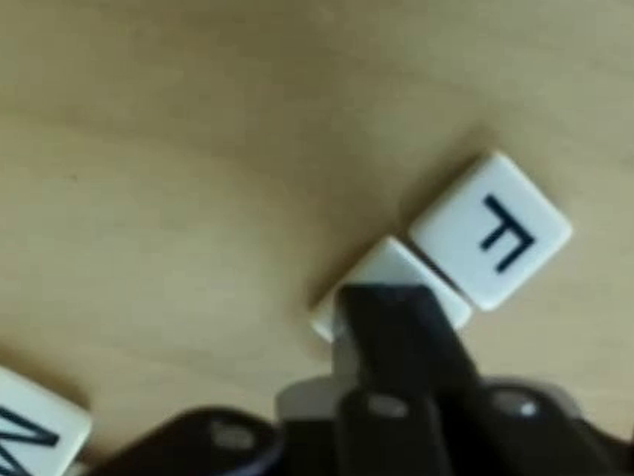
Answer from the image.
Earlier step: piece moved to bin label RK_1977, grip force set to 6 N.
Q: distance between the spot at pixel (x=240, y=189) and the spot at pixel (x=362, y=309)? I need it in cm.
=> 2.5 cm
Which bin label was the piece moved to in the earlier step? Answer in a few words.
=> Bin label RK_1977
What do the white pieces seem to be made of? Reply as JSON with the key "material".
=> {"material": "plastic"}
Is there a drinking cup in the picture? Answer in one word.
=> No
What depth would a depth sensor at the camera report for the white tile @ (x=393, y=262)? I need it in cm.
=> 17.1 cm
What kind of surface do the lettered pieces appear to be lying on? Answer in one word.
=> Wooden
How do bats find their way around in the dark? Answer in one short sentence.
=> Many bats make high-pitched sounds and listen for the echoes.
